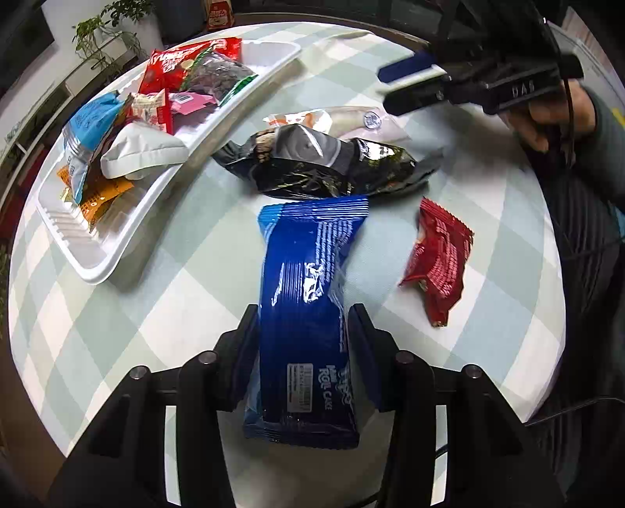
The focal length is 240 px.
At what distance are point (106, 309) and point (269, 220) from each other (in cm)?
14.7

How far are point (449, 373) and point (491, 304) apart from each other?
0.105 metres

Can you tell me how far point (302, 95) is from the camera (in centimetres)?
20.6

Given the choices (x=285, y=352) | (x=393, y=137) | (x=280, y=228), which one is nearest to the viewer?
(x=285, y=352)

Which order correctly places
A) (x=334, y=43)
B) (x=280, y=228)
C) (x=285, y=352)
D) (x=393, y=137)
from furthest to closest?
(x=334, y=43)
(x=393, y=137)
(x=280, y=228)
(x=285, y=352)

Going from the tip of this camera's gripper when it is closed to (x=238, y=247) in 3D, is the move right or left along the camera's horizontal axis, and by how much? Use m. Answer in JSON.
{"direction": "left", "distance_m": 0.043}

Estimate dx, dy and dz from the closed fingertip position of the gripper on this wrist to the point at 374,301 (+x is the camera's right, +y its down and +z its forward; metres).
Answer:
(0.041, -0.005, 0.008)

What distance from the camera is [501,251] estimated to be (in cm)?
14.9

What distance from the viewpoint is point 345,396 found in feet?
0.307

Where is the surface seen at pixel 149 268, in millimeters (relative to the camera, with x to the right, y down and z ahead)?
(-112, 12, 148)

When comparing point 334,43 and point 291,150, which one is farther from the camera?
point 334,43

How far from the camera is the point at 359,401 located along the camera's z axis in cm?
11.7

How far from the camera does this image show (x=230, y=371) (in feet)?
0.237

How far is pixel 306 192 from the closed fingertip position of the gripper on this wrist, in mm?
77

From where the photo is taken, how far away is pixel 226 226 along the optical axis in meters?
0.159

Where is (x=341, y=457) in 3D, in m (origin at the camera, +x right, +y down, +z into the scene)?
(0.022, 0.124, 0.106)

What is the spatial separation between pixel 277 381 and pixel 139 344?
0.353 ft

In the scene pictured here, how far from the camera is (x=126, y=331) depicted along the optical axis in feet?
0.434

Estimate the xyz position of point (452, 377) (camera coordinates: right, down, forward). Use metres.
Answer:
(0.053, 0.046, 0.068)

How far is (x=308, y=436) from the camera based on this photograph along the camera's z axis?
0.287 feet

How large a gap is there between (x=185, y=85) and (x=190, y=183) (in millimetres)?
130

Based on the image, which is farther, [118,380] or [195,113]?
[195,113]

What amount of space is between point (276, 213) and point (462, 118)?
22.9 cm

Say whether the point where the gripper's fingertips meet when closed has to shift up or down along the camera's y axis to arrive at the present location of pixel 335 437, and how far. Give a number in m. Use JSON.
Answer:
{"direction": "down", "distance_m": 0.050}

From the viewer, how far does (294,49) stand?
0.200 metres

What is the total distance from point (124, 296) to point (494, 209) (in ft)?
1.007
